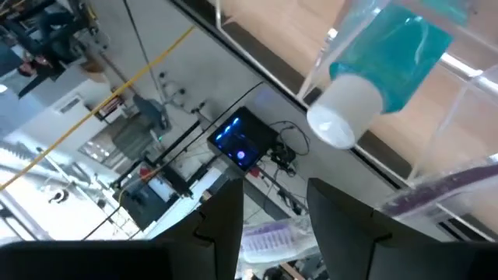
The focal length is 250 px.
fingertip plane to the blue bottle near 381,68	16 mm
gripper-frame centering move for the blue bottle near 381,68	right 46 mm and up 48 mm
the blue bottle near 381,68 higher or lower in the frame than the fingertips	higher
